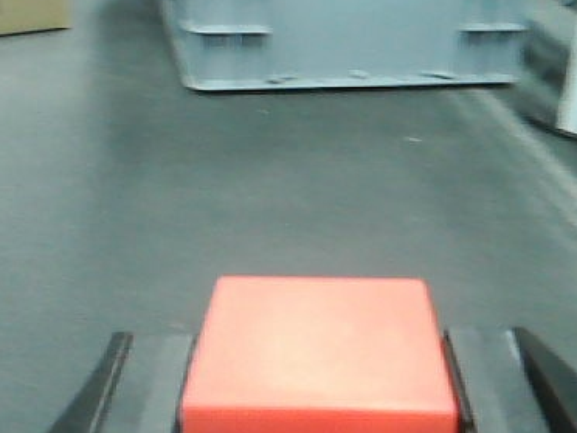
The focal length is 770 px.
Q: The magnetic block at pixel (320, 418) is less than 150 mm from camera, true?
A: yep
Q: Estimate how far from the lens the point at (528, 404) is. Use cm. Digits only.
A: 9.3
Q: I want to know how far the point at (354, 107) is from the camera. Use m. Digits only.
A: 0.893
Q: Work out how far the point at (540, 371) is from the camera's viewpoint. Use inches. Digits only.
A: 3.8
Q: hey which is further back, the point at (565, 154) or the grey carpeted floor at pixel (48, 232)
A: point at (565, 154)
